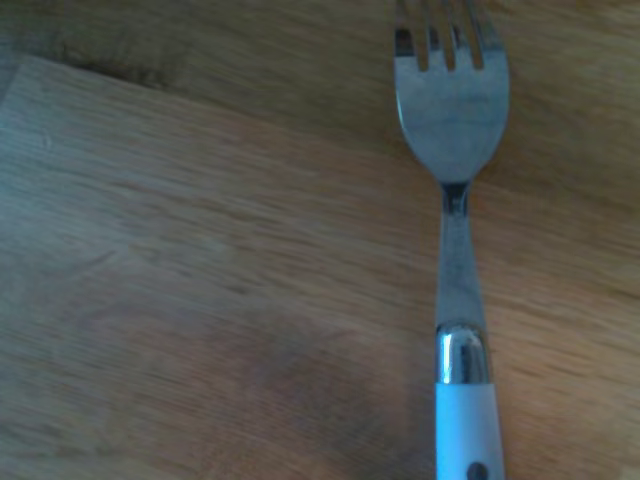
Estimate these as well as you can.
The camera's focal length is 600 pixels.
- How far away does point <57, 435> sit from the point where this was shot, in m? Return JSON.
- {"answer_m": 0.163}
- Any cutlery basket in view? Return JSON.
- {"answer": false}
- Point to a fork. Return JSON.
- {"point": [456, 250]}
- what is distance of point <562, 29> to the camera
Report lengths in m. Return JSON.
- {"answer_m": 0.171}
